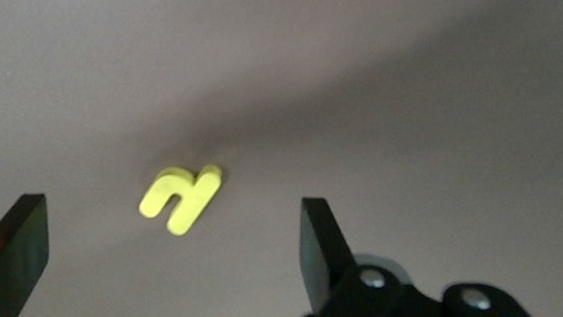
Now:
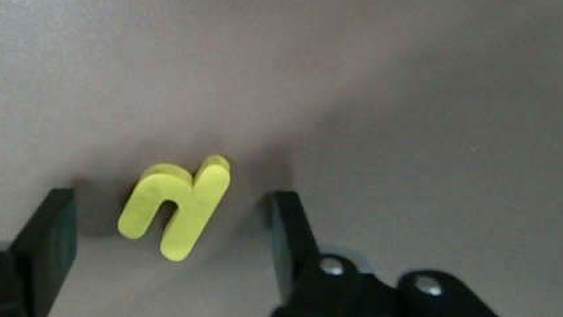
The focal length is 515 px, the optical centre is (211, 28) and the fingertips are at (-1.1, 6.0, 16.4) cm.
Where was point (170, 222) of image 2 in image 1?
[176, 208]
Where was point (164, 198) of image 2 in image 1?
[173, 192]
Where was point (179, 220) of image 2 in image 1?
[182, 207]
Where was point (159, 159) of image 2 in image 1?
[171, 163]
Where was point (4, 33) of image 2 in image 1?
[67, 52]
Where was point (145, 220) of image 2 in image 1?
[158, 205]
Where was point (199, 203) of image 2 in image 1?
[197, 197]
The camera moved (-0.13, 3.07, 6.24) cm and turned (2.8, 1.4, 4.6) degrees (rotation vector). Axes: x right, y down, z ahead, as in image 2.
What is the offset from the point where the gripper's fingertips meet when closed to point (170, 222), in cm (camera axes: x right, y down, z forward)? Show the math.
In image 1: (176, 208)
Lens distortion: small
Without the rotation = (176, 208) rotated by (-2.8, -1.4, -4.6) degrees = (178, 240)
Parallax in y = 240 - 222 = 18 px
Pixels from centre = 240 - 28 = 212 px
Depth = (focal length * move down - pixels from centre * move ahead) / parallax = (515 * 3.07 - 212 * 6.24) / 18 = (1581.05 - 1322.88) / 18 = 258.17 / 18 = 14.3 cm
Right of the camera = (x - centre x) * depth / focal length = (170 - 211) * 14.3 / 515 = -1.1 cm
Down from the camera = (y - centre y) * depth / focal length = (222 - 28) * 14.3 / 515 = 5.4 cm
Offset = (right, down, depth) - fingertips = (-1.1, 5.4, 14.3) - (-1.1, 6.0, 16.4) = (0.0, -0.6, -2.1) cm
Is that point where the fingertips would close? yes
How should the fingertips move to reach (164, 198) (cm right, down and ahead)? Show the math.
In image 1: (173, 192)
Lens distortion: small
Without the rotation = (173, 192) rotated by (-2.8, -1.4, -4.6) degrees = (174, 224)
Parallax in y = 224 - 198 = 26 px
Pixels from centre = 224 - 28 = 196 px
Depth = (focal length * move down - pixels from centre * move ahead) / parallax = (515 * 3.07 - 196 * 6.24) / 26 = (1581.05 - 1223.04) / 26 = 358.01 / 26 = 13.8 cm
Right of the camera = (x - centre x) * depth / focal length = (164 - 211) * 13.8 / 515 = -1.3 cm
Down from the camera = (y - centre y) * depth / focal length = (198 - 28) * 13.8 / 515 = 4.6 cm
Offset = (right, down, depth) - fingertips = (-1.3, 4.6, 13.8) - (-1.1, 6.0, 16.4) = (-0.2, -1.4, -2.6) cm
Is that point where the fingertips would close? maybe
